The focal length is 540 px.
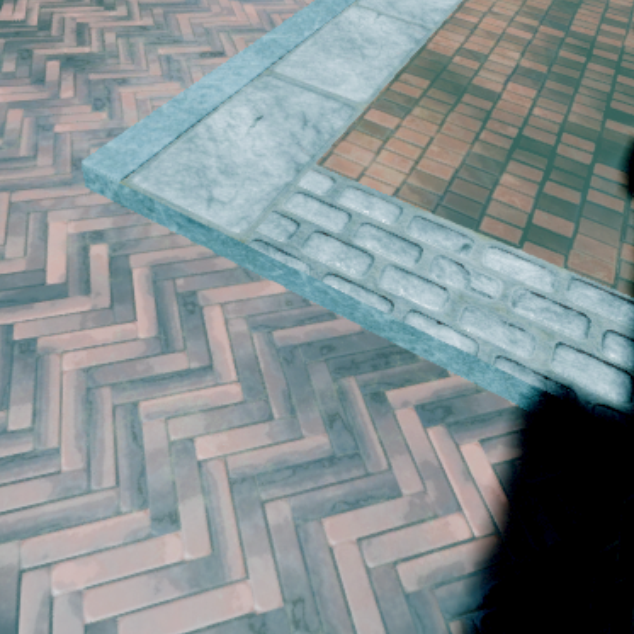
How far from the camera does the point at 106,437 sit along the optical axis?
181 cm

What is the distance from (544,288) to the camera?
228cm

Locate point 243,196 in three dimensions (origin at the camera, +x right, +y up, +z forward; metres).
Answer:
(-0.33, 0.55, 2.37)

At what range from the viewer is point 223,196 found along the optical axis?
235 centimetres

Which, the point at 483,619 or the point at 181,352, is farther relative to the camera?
the point at 181,352

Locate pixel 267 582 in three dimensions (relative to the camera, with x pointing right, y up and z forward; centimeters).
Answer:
(-15, -73, 166)

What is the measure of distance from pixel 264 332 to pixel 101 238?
0.85 metres

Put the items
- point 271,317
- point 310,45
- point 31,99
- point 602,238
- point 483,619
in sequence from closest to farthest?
point 483,619 → point 271,317 → point 602,238 → point 31,99 → point 310,45

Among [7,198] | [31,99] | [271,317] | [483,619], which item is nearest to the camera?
[483,619]

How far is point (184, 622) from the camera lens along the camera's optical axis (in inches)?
61.8

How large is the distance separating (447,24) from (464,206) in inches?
79.6

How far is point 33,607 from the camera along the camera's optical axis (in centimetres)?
153

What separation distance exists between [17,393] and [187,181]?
1.11 metres

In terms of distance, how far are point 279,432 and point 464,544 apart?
649mm

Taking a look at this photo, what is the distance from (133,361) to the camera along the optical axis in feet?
6.51

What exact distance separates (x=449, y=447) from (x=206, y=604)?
902mm

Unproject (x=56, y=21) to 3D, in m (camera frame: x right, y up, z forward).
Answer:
(-1.79, 2.03, 3.36)

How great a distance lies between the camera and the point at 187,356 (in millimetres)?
2028

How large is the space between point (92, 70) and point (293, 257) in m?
1.99

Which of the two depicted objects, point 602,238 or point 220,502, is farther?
point 602,238

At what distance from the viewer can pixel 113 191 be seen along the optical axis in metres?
2.38

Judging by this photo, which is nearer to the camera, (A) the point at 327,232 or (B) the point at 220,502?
(B) the point at 220,502

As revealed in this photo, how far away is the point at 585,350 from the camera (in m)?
2.12
